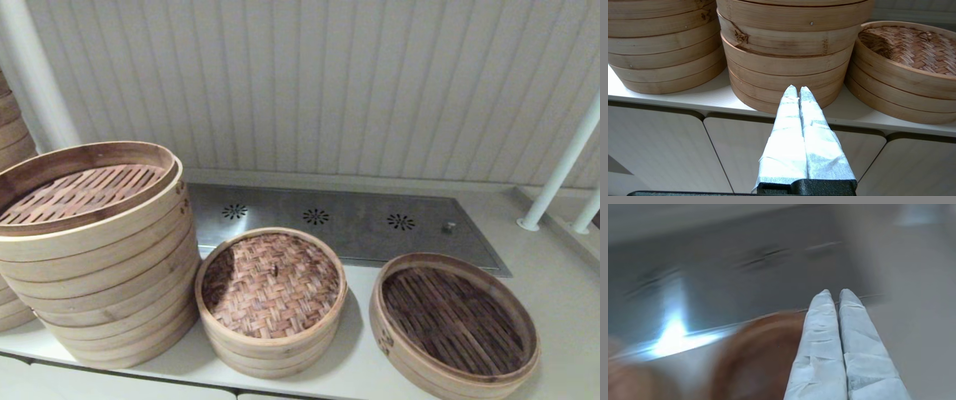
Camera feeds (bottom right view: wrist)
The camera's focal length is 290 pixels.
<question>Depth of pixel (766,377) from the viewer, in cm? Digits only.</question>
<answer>45.0</answer>
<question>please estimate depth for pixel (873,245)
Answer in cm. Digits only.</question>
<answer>67.0</answer>
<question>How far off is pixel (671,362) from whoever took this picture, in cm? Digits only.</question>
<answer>59.2</answer>
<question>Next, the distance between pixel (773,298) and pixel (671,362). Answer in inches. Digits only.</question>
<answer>9.6</answer>
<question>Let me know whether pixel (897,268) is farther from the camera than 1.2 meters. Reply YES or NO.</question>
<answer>NO.</answer>
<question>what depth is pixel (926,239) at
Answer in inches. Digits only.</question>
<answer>25.5</answer>
